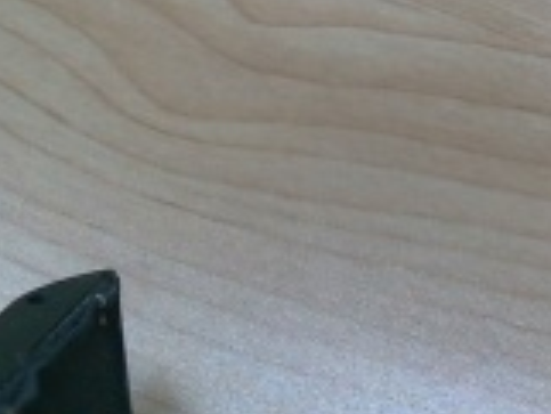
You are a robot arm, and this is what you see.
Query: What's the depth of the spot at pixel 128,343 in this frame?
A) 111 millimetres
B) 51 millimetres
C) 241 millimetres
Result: A
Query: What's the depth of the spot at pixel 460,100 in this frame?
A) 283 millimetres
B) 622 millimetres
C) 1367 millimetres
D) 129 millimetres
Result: D
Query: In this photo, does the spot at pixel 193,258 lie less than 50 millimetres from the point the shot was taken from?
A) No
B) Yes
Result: A
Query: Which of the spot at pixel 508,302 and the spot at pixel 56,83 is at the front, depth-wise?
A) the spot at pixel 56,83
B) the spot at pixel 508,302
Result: B
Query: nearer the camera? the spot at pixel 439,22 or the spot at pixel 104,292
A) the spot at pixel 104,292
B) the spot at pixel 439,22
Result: A
